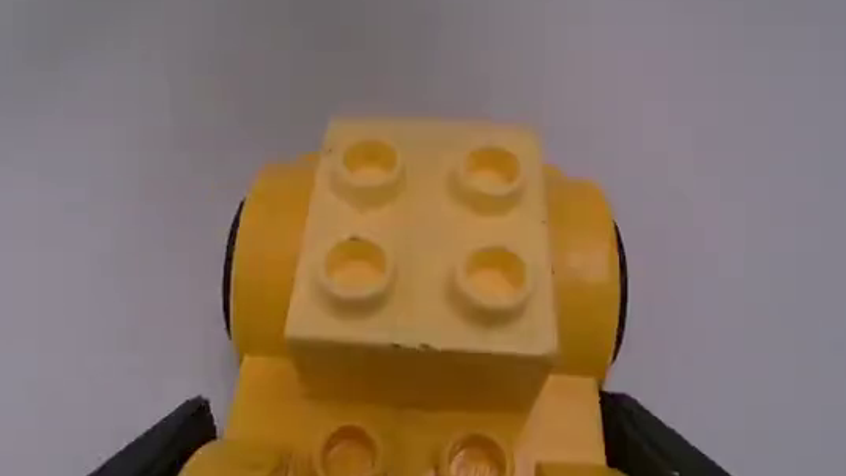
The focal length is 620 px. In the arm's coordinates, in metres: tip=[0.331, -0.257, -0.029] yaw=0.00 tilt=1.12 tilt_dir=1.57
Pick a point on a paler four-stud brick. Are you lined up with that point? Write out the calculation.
Paler four-stud brick: pixel (426, 237)
Spot straight below the gripper: (407, 431)
Error right in the image: about 0.002 m
Error up in the image: about 0.014 m
Image right, in the arm's axes = (cos(yaw), sin(yaw)) = (cos(0.00), sin(0.00)) = (1.000, 0.000)
Image up, in the arm's axes = (-sin(yaw), cos(yaw)) = (0.000, 1.000)
Move = error right * image right + error up * image up = 0.002 * (1.000, 0.000) + 0.014 * (0.000, 1.000) = (0.002, 0.014) m
Target = tip + move = (0.331, -0.257) + (0.002, 0.014) = (0.333, -0.243) m
Distance to move = sqrt(0.002^2 + 0.014^2) = 0.014 m
Lined up (within 0.02 m)? 0.014 < 0.02, so yes
